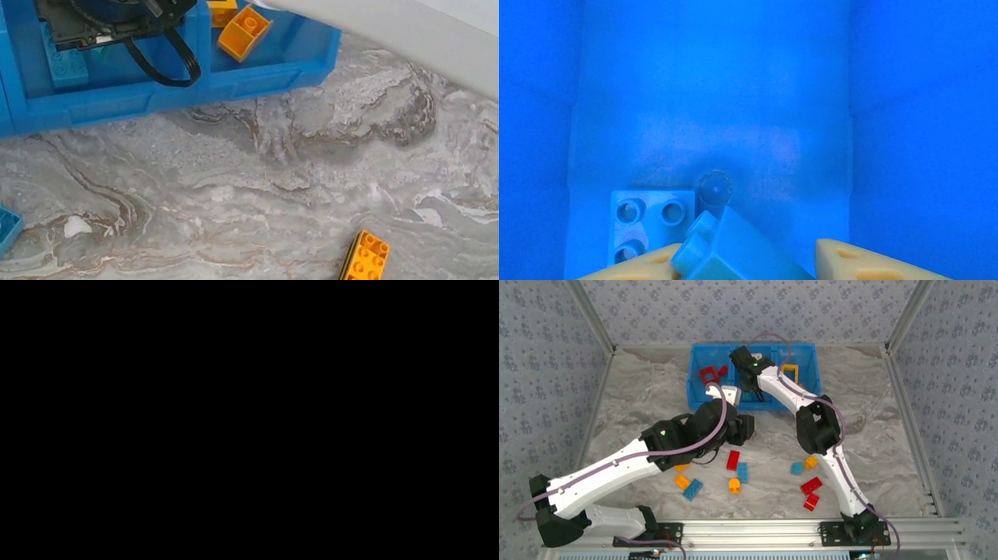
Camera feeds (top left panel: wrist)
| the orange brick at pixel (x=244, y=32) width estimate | 3.5 cm |
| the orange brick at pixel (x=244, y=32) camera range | 44.5 cm |
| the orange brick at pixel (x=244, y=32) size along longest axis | 5.4 cm |
